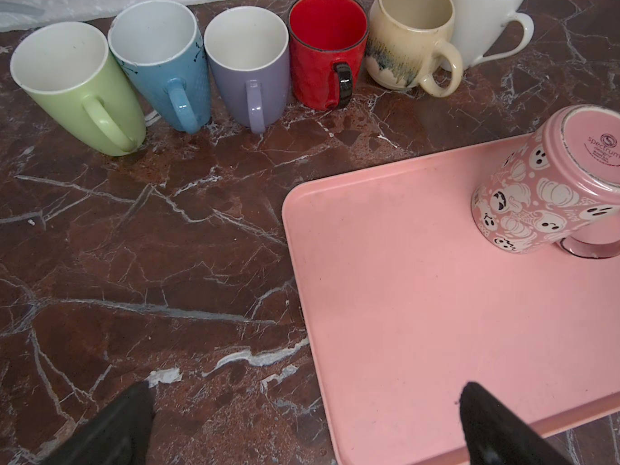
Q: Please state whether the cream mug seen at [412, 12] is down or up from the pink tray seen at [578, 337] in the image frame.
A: Up.
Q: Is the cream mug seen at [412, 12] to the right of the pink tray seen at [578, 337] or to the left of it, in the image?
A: Left.
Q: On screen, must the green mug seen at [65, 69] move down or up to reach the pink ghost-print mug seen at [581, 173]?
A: Down.
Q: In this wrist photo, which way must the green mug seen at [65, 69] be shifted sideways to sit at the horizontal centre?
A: Right.
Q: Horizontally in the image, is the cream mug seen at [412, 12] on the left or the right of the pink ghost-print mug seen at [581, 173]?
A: Left.
